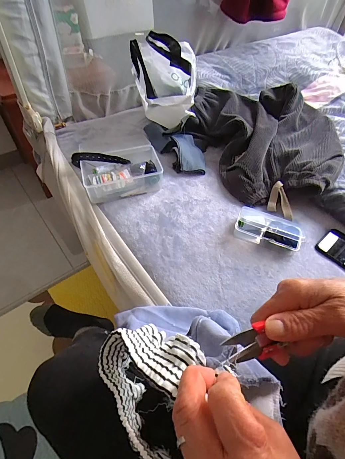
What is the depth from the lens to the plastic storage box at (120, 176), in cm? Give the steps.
Edges: (82, 184), (162, 167)
Physical size across the view ≈ 18.9 cm
Size in the image = √((162 - 82)² + (184 - 167)²) = 82 px
Focal length ≈ 260 px
Distance from the camera = focal length × physical size / size in the image = 260 × 18.9 / 82 = 59.9 cm
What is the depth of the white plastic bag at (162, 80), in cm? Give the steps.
Edges: (159, 32), (171, 129)
Physical size across the view ≈ 26.0 cm
Size in the image = √((171 - 159)² + (129 - 32)²) = 98 px
Distance from the camera = focal length × physical size / size in the image = 260 × 26.0 / 98 = 69.0 cm
